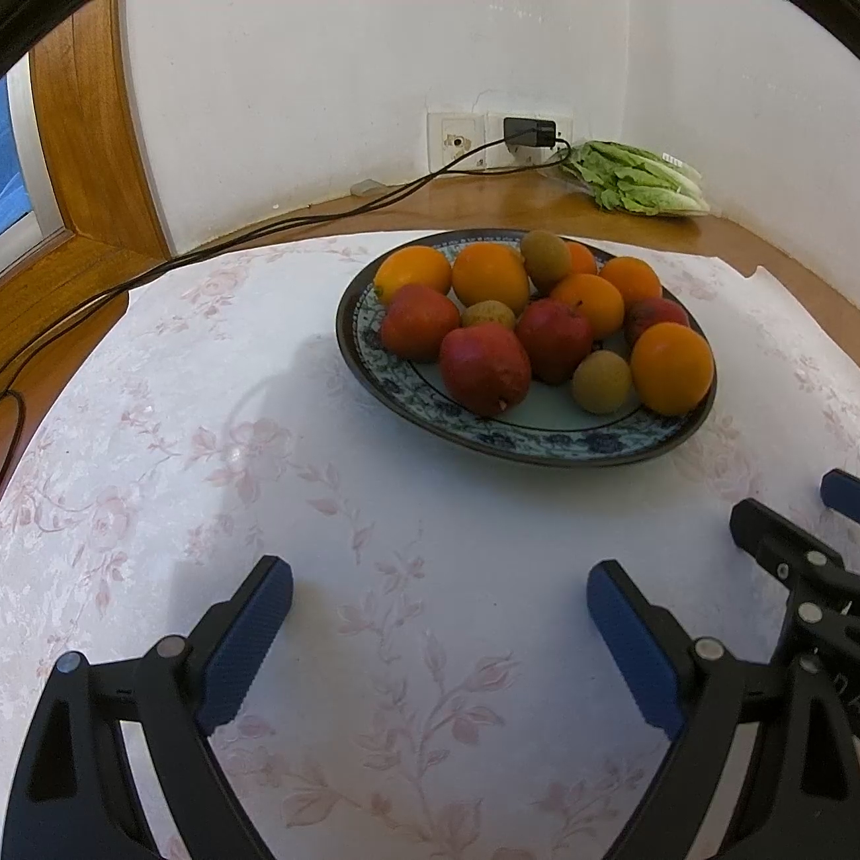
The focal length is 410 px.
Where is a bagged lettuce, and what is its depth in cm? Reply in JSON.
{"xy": [636, 180], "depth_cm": 35.7}
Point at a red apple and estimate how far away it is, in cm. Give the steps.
Location: (555, 335)
Opposite edges: (521, 317), (580, 361)
Size in pixels = sqrt((580 - 521)**2 + (361 - 317)**2) = 74 px
True size ~ 2.8 cm
Distance = focal length * true size / size in pixels = 410 * 2.8 / 74 = 15.5 cm
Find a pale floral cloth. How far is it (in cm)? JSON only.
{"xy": [438, 700], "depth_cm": 9.3}
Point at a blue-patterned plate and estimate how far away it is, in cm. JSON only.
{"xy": [544, 431], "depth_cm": 14.3}
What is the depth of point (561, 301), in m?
0.149
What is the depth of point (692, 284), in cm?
24.0
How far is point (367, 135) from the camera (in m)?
0.365
